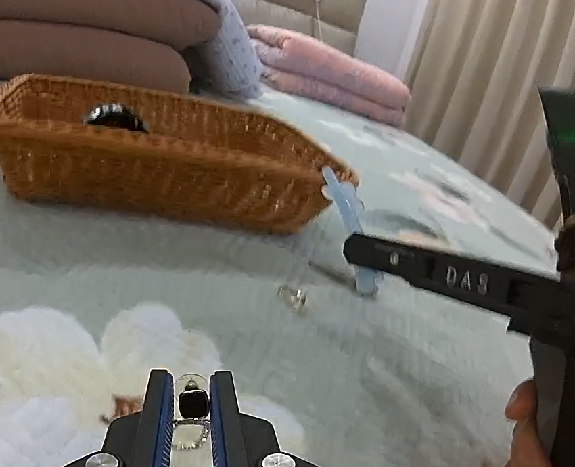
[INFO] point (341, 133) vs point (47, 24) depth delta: 41 centimetres
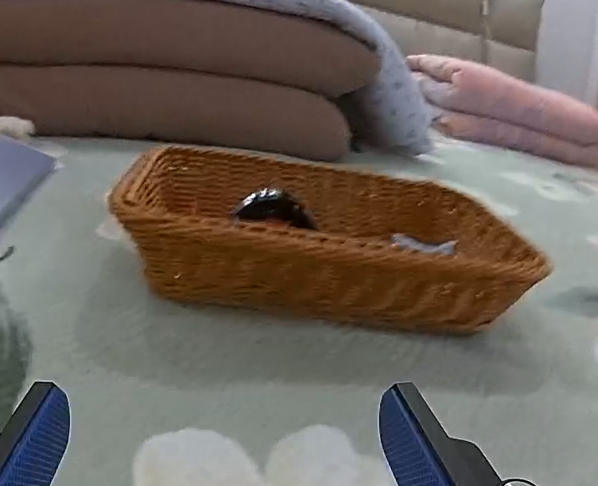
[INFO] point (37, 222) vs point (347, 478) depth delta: 18 centimetres
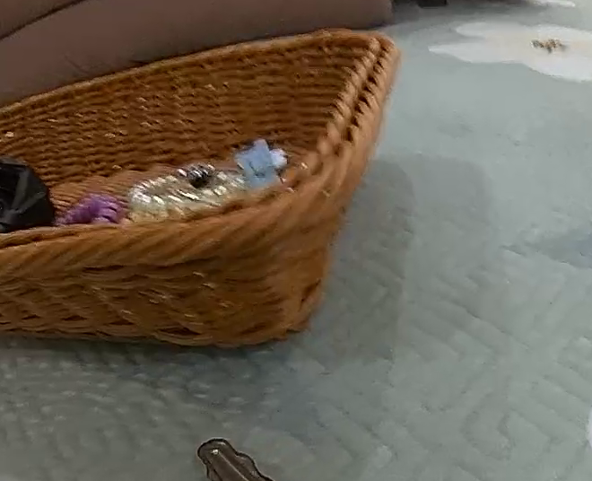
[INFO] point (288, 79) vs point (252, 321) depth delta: 11 centimetres
